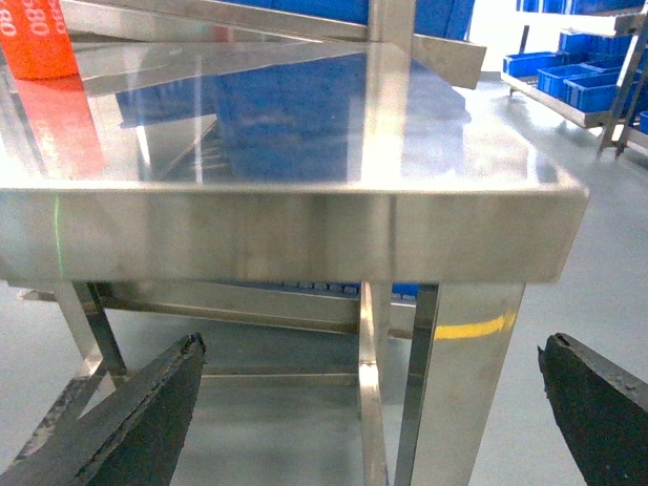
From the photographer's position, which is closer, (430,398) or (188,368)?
(188,368)

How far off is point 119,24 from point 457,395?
2.425ft

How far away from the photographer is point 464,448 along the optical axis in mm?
226

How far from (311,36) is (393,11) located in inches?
5.32

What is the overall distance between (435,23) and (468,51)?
0.076 metres

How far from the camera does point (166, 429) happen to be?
0.278ft

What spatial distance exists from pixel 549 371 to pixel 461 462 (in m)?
0.167

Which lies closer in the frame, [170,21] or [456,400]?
[456,400]

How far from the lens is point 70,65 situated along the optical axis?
0.396 metres

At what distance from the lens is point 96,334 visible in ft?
2.900

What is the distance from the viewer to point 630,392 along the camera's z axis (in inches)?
2.91

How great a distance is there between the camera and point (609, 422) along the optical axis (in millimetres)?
76

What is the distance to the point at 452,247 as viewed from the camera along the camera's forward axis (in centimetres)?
16.9

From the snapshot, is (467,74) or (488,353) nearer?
(488,353)

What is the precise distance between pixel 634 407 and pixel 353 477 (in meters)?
0.925

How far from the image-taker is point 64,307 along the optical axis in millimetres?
856

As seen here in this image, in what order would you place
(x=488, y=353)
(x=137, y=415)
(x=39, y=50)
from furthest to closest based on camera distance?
(x=39, y=50) → (x=488, y=353) → (x=137, y=415)

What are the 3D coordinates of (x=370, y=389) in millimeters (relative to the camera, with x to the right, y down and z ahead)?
(93, 295, 831)

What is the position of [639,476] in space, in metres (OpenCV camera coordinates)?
(0.054, 0.040, 0.070)

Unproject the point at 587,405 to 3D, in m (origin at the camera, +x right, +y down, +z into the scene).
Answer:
(0.052, 0.032, 0.081)

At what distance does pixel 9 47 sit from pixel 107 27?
36.3 cm

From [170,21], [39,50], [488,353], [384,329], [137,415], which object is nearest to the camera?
[137,415]

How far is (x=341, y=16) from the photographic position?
2.319ft
